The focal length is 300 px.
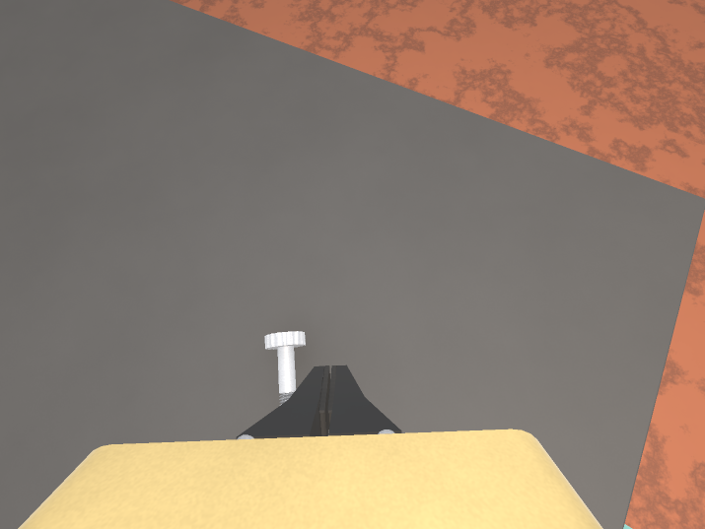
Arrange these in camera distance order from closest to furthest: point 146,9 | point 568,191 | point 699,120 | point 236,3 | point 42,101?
1. point 568,191
2. point 42,101
3. point 146,9
4. point 699,120
5. point 236,3

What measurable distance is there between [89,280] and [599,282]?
0.920ft

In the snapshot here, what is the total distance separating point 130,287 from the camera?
0.173 meters

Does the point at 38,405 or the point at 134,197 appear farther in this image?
the point at 134,197

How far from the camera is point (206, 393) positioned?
0.152 metres

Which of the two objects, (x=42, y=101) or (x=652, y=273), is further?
(x=42, y=101)

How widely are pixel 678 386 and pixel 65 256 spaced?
1166mm

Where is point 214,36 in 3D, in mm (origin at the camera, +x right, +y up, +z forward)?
(-105, 174, 234)

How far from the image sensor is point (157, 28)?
24.1cm

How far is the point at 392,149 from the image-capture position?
19.2cm

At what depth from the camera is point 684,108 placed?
1.001 metres

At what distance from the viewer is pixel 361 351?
0.155m

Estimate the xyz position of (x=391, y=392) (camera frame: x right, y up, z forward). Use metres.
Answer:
(0.019, -0.062, 0.148)

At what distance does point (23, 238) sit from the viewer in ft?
0.612

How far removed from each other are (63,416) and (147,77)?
0.738ft

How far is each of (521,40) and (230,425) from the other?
150.9 centimetres

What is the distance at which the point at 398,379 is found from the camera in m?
0.149
